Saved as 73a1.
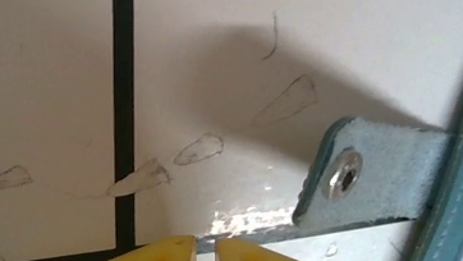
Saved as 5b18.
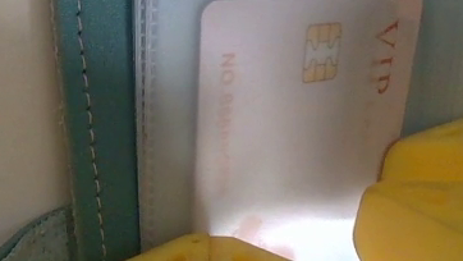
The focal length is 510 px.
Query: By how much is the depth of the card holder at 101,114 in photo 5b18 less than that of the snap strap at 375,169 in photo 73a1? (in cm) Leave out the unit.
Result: 3.3
